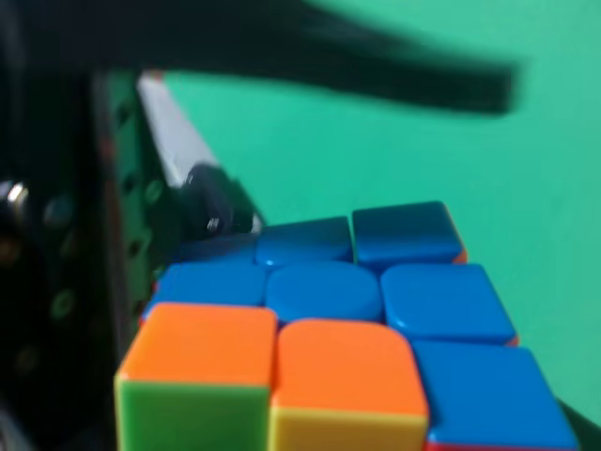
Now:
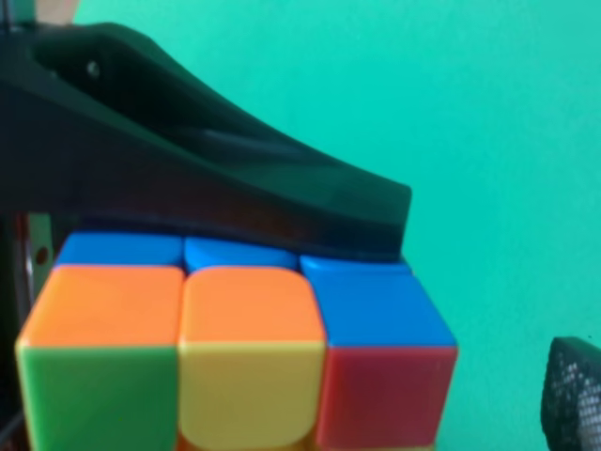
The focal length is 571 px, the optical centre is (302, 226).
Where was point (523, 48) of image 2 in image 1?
out of view
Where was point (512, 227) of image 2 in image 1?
out of view
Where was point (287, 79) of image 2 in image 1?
[385, 127]
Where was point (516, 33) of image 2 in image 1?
out of view
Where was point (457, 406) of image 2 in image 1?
out of view
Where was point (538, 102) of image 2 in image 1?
out of view
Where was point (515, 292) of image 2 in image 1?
out of view
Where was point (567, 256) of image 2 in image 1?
out of view
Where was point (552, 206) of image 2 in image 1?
out of view
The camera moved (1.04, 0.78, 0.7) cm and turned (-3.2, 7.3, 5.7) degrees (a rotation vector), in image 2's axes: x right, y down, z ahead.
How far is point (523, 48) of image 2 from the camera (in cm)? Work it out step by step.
Same point in image 1: out of view, so can't triangulate
Depth ≈ 34.9 cm
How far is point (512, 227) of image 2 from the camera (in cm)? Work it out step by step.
Same point in image 1: out of view, so can't triangulate
Depth ≈ 35.0 cm
